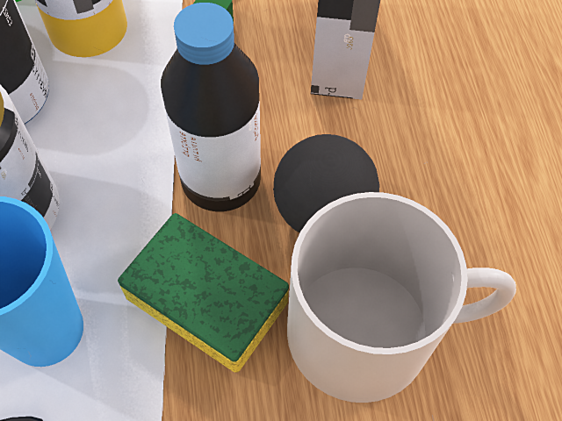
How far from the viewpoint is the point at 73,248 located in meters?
0.465

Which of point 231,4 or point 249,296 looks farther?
point 231,4

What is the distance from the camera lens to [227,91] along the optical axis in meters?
0.383

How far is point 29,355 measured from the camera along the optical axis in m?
0.400

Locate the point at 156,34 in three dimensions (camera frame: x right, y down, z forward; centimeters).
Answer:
(-9.5, -13.5, 55.1)

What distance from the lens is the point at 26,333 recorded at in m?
0.365

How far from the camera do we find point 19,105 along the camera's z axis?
489 mm

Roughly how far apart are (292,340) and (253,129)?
0.125m

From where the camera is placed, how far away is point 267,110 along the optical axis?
0.522 metres

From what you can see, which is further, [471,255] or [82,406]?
[471,255]

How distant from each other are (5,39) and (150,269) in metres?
0.170

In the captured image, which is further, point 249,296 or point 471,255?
point 471,255

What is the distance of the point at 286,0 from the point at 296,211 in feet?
0.721

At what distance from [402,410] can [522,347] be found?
8.5 cm

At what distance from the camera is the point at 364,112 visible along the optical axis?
52.2cm

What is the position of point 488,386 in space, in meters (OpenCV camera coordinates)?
(0.124, 0.105, 0.430)

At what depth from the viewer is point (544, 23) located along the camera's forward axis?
1.855 feet

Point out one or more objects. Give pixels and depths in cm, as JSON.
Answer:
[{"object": "ball", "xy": [320, 176], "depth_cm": 42.1}, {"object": "cup", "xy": [49, 301], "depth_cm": 35.8}]
